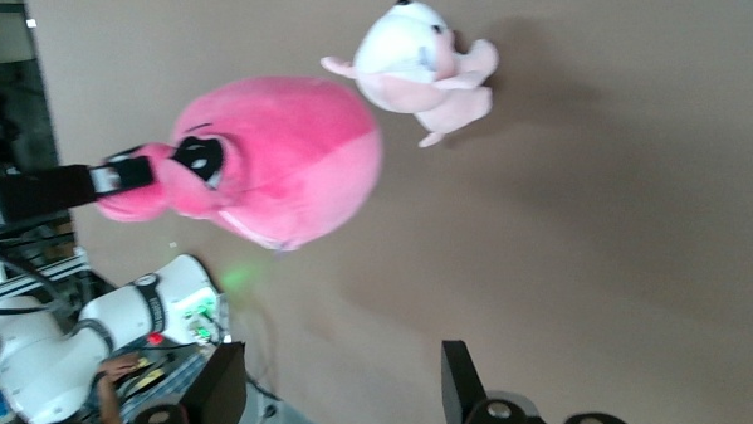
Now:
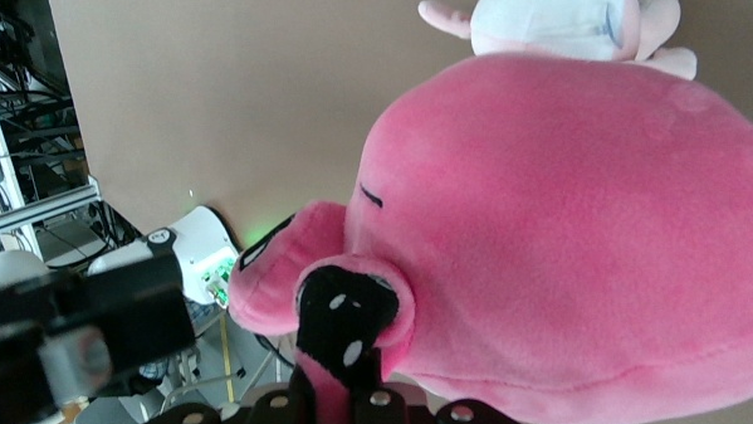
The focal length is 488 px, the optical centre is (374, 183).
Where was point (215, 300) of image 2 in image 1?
[196, 338]
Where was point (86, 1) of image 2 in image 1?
[81, 90]
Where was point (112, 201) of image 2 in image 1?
[99, 267]
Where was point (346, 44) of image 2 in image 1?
hidden
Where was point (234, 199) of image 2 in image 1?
[211, 243]
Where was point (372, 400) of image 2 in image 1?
on the gripper
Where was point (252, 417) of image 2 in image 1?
on the gripper
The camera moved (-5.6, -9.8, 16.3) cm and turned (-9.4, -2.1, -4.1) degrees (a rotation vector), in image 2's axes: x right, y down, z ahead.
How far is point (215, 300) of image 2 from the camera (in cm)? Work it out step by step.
Match in image 1: (196, 338)
Lens distortion: small
Corrected for the turn = (196, 338) rotated by (9.4, 2.1, 4.1) degrees = (215, 241)
Disparity in y = 241 - 300 = -59 px
Pixels from centre = 241 - 183 = 58 px
Depth = (focal length * move down - pixels from centre * move ahead) / disparity = (488 * (-9.8) - 58 * 16.3) / (-59) = (-4782.4 - 945.4) / (-59) = -5727.8 / (-59) = 97.1 cm
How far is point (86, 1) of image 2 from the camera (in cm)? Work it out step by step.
Match in image 1: (81, 90)
Lens distortion: small
Corrected for the turn = (81, 90) rotated by (9.4, 2.1, 4.1) degrees = (102, -15)
Disparity in x = 102 - 86 = 16 px
Pixels from centre = 102 - 374 = -272 px
Depth = (focal length * move right - pixels from centre * move ahead) / disparity = (488 * (-5.6) - (-272) * 16.3) / 16 = (-2732.8 - (-4433.6)) / 16 = 1700.8 / 16 = 106.3 cm
